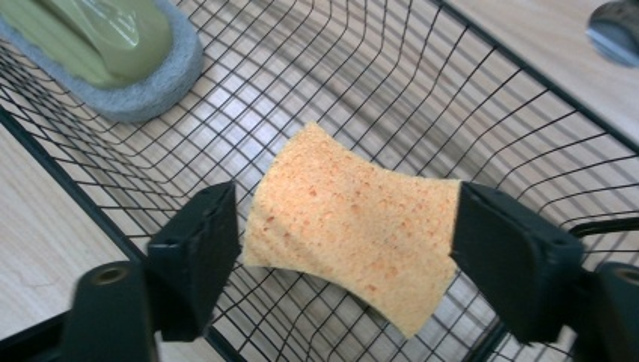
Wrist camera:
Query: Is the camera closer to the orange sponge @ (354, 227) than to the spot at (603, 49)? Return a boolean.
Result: True
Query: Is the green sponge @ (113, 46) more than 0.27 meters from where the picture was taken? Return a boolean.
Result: False
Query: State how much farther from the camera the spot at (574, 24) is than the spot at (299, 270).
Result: 0.037 meters.
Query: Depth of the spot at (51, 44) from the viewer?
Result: 0.176 meters.
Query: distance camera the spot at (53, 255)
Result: 0.183 meters.
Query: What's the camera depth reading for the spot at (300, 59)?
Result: 0.206 meters.
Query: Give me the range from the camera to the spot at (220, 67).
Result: 0.207 meters.
